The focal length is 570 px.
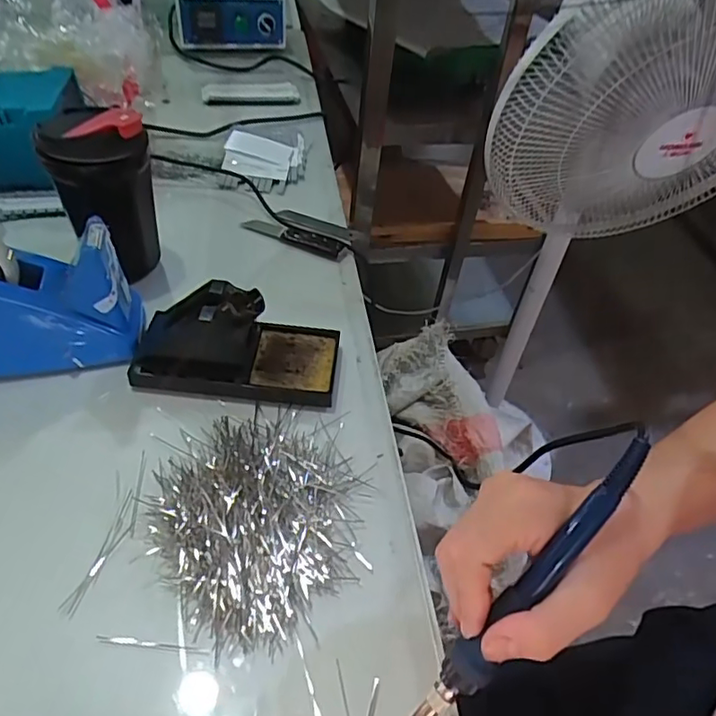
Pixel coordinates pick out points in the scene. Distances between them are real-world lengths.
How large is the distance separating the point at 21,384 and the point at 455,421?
2.063 ft

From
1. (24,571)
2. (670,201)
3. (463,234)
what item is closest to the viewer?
(24,571)

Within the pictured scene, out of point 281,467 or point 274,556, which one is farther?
point 281,467

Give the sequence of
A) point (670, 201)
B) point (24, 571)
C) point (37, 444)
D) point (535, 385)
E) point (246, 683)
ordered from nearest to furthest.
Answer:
point (246, 683) < point (24, 571) < point (37, 444) < point (670, 201) < point (535, 385)

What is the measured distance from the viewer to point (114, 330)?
0.457 meters

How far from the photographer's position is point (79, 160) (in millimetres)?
443

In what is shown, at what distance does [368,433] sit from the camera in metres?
0.451

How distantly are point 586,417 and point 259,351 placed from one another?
1303mm

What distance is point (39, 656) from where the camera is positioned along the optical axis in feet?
1.045

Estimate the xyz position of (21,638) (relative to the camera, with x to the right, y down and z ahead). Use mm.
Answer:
(-190, 159, 325)

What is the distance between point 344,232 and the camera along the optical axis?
24.37 inches

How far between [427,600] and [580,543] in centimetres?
12.6

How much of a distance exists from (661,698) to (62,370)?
0.511 metres

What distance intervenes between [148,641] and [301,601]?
0.293 feet

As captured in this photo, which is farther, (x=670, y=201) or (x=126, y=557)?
(x=670, y=201)

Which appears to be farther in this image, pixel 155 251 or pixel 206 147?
pixel 206 147

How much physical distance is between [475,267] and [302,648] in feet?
4.021

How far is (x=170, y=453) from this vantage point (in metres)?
0.414

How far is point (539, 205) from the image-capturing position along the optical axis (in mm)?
872

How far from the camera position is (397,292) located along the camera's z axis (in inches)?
58.07

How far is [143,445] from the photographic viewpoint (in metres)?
0.418

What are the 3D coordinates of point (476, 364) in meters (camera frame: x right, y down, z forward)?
(0.354, 0.020, 1.711)

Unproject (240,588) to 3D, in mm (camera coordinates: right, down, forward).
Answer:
(-71, 140, 349)
